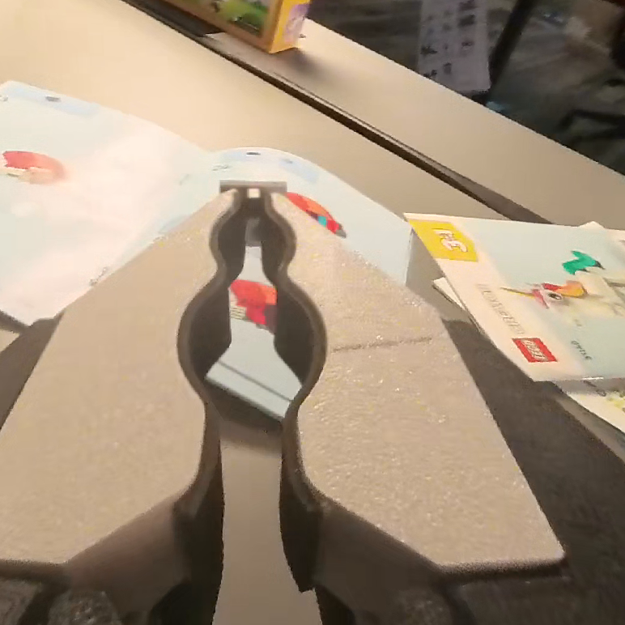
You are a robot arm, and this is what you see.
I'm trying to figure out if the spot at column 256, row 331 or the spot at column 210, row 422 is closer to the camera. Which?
The spot at column 210, row 422
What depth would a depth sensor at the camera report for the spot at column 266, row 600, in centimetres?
Roughly 19 cm
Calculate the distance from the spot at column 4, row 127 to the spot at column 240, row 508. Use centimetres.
Roughly 23 cm
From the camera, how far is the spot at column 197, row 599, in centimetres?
Roughly 18 cm
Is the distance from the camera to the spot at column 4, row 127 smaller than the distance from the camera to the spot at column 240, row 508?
No
